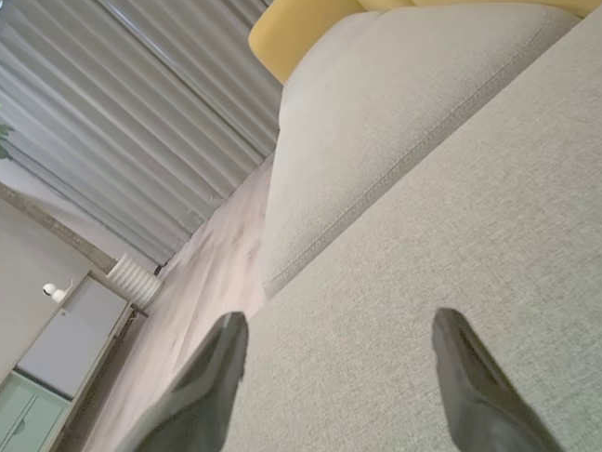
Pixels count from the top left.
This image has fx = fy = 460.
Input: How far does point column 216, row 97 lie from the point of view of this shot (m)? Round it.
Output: 3.8
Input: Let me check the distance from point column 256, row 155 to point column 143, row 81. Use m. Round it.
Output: 1.0
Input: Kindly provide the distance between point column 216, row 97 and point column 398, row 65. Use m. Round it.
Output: 3.2
